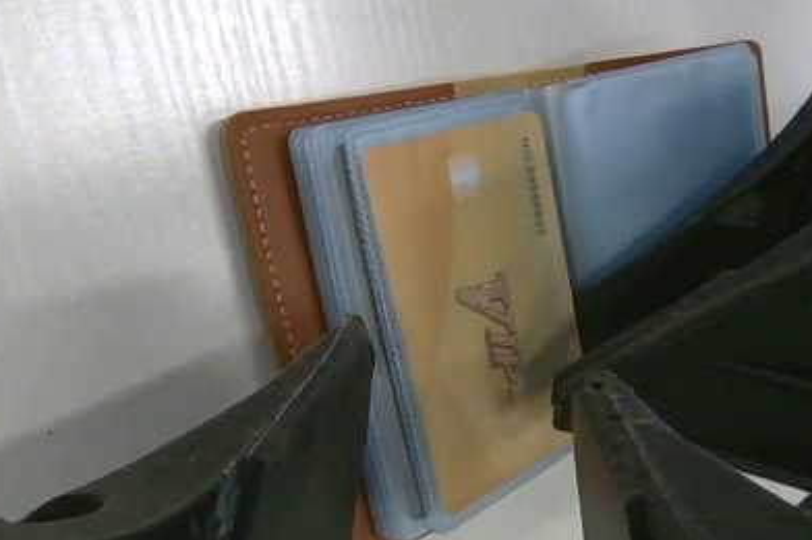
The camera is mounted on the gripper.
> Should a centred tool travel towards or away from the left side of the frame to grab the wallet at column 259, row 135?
towards
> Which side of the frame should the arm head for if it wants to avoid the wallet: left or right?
right
